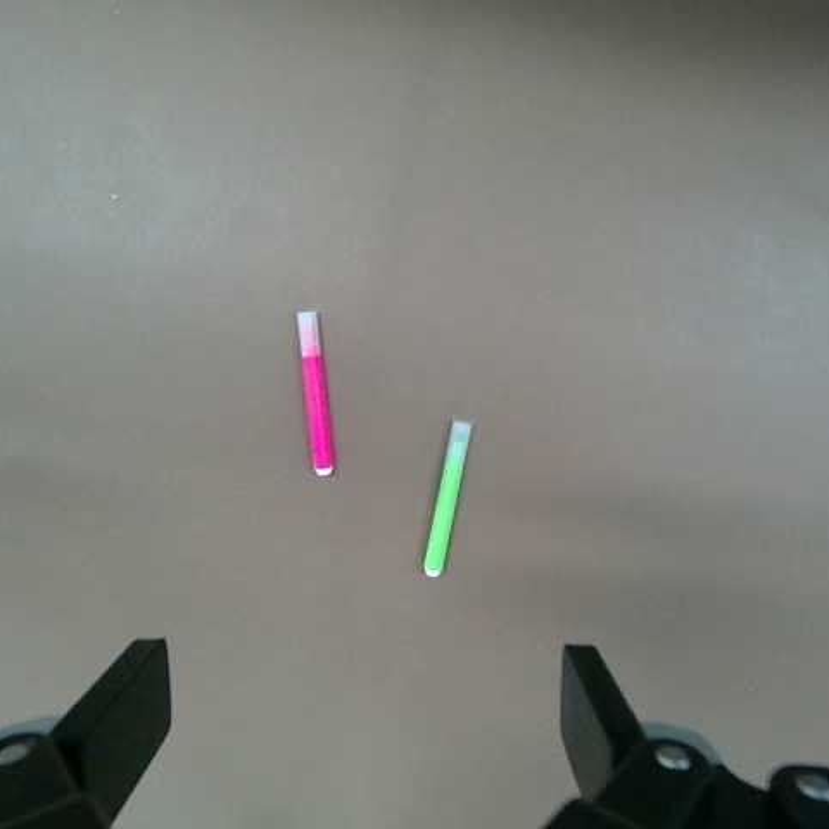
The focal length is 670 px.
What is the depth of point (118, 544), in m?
0.565
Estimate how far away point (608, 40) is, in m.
0.509
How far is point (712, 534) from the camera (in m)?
0.564
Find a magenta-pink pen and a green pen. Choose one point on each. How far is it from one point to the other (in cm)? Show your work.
Magenta-pink pen: pixel (315, 380), depth ≈ 53.5 cm
Green pen: pixel (460, 430), depth ≈ 54.6 cm
Offset across the image ≈ 12.3 cm
Depth offset = 54.6 - 53.5 = 1.1 cm
Total distance = √(offset across the image² + depth offset²) = √(12.3² + 1.1²) = 12.3 cm
